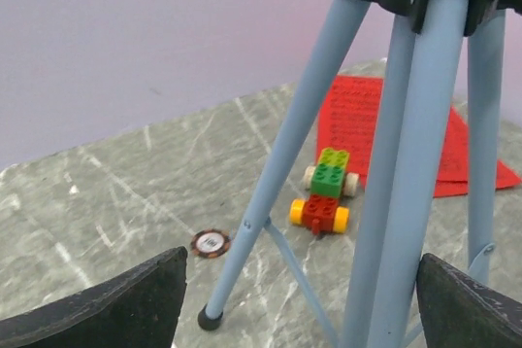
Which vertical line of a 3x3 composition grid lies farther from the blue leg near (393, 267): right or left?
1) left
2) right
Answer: 1)
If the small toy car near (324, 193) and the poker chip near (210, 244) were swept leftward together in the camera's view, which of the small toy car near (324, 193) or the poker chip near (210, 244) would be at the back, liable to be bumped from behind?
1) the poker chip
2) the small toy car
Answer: 2)
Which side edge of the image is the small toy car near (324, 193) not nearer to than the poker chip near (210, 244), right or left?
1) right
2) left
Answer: 2)
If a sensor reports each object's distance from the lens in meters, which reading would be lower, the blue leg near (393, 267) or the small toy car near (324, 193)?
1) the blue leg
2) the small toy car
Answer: 1)
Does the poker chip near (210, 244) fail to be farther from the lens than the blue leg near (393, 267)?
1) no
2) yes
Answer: 1)
